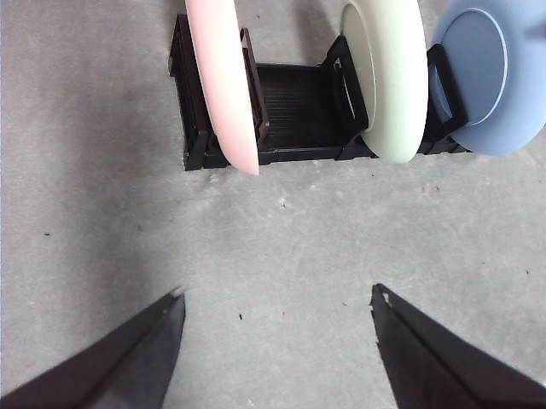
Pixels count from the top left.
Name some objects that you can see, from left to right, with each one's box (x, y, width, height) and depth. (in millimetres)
- black dish rack: [169, 14, 299, 156], 447 mm
- pink plate: [186, 0, 73, 175], 233 mm
- blue plate: [430, 0, 116, 155], 375 mm

